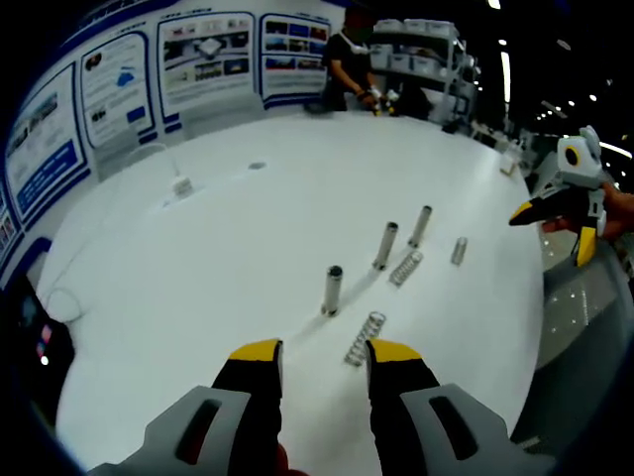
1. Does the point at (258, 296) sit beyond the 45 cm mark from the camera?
no
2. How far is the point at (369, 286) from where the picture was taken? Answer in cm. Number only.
20.9
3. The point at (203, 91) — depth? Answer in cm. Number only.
133.0
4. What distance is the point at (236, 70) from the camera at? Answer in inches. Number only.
54.7
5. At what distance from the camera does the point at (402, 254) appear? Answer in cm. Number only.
24.4
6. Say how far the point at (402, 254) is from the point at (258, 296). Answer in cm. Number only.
17.3
